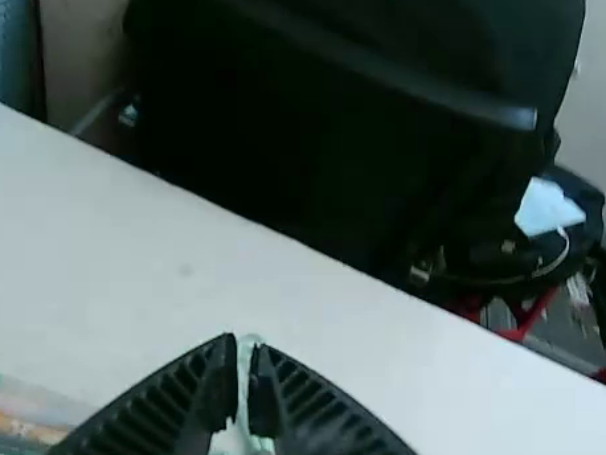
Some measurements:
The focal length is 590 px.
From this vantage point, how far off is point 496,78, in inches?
Depth: 23.9 in.
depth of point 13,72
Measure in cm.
Point 13,72 sits about 120.1 cm away.
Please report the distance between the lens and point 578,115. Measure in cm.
208.6 cm or so.
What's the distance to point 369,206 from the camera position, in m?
Its depth is about 0.744 m.
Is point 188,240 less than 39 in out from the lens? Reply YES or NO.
YES.
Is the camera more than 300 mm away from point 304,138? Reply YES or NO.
YES.
